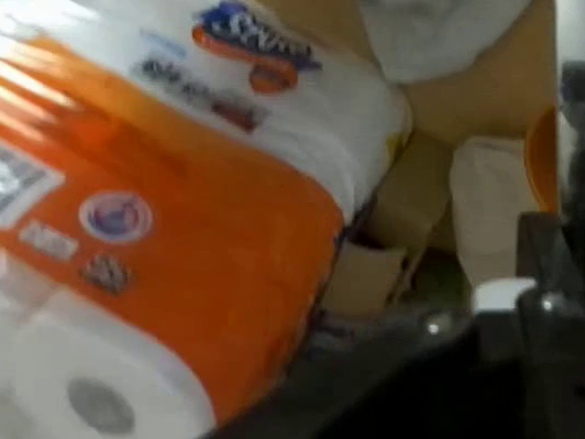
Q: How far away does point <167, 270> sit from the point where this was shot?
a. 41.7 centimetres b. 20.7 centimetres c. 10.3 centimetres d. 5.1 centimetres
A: a.
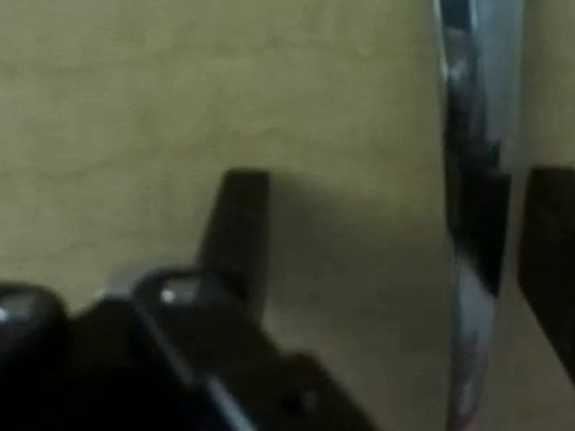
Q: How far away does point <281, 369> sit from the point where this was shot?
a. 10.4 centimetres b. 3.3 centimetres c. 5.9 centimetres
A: a.
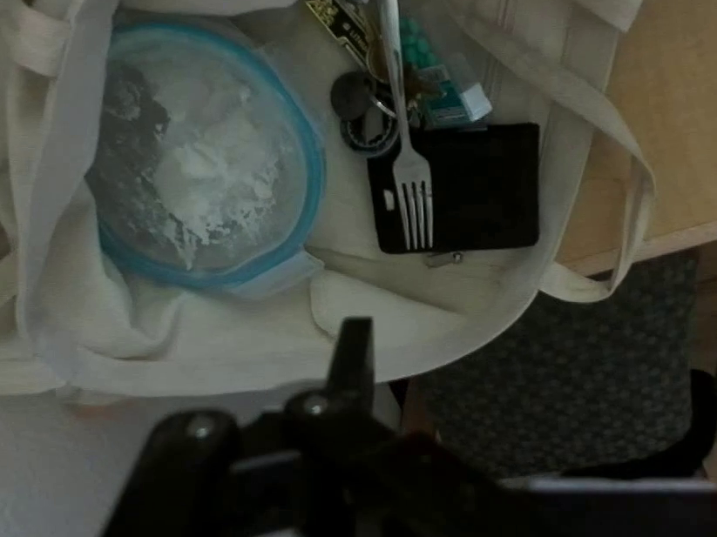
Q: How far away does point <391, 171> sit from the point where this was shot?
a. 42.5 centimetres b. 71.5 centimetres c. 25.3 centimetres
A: a.
